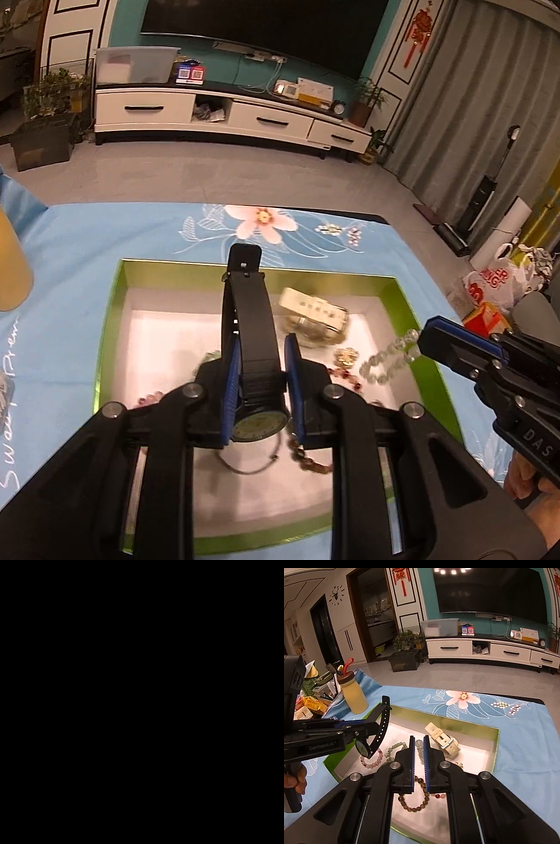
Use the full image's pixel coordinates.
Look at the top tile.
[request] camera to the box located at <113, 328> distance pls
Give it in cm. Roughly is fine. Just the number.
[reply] 16
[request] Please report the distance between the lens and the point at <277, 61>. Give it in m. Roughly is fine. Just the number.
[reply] 1.39
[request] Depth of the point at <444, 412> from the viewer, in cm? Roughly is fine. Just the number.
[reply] 19
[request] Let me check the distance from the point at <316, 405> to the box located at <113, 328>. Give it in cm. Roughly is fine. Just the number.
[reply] 15
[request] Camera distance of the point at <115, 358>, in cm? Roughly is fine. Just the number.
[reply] 16
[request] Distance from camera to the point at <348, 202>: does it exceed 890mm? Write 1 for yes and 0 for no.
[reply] 1
